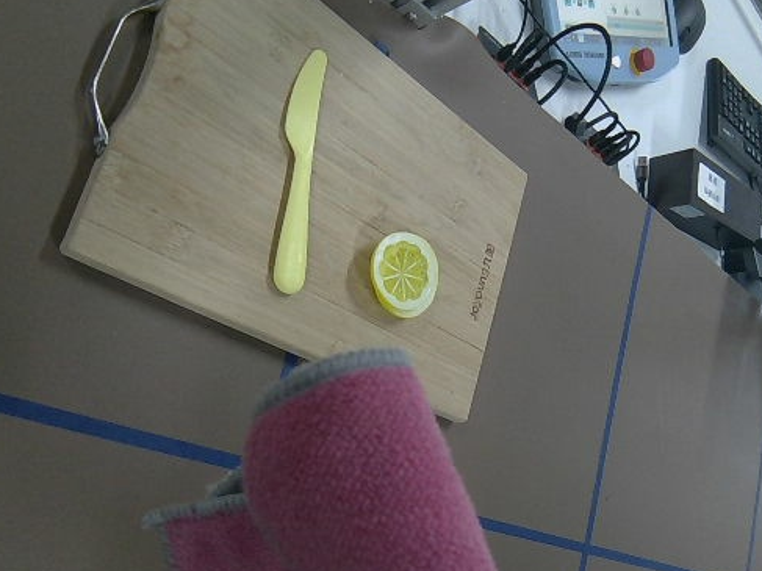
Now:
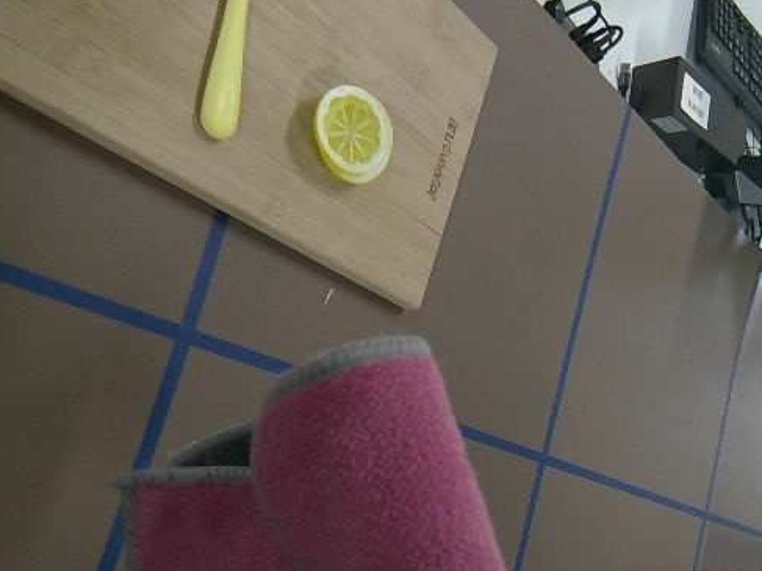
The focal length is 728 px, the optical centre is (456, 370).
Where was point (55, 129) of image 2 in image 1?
[150, 300]
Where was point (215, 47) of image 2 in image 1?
[283, 213]
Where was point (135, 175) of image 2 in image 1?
[217, 331]
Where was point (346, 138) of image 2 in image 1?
[399, 279]
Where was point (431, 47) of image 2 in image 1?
[468, 183]
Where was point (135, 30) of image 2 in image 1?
[217, 209]
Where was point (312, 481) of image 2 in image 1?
moved
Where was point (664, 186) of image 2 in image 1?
[686, 276]
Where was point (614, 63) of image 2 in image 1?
[631, 159]
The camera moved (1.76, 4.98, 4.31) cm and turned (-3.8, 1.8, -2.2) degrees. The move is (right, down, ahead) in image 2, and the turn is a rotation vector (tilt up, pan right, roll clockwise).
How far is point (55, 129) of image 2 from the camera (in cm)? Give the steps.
In image 1: (150, 300)
Lens distortion: small
With the camera's turn undone = (150, 300) rotated by (3.8, -1.8, 2.2) degrees = (124, 237)
Disparity in y = 237 − 129 = 108 px
Pixels from centre = 237 − 370 = -133 px
Depth = (focal length × move down − pixels from centre × move ahead) ÷ disparity = (728 × 4.98 − (-133) × 4.31) ÷ 108 = (3625.44 − (-573.23)) ÷ 108 = 4198.67 ÷ 108 = 38.9 cm
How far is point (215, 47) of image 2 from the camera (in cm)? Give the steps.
In image 1: (283, 213)
Lens distortion: small
With the camera's turn undone = (283, 213) rotated by (3.8, -1.8, 2.2) degrees = (263, 153)
Disparity in y = 153 − 47 = 106 px
Pixels from centre = 153 − 370 = -217 px
Depth = (focal length × move down − pixels from centre × move ahead) ÷ disparity = (728 × 4.98 − (-217) × 4.31) ÷ 106 = (3625.44 − (-935.27)) ÷ 106 = 4560.71 ÷ 106 = 43.0 cm
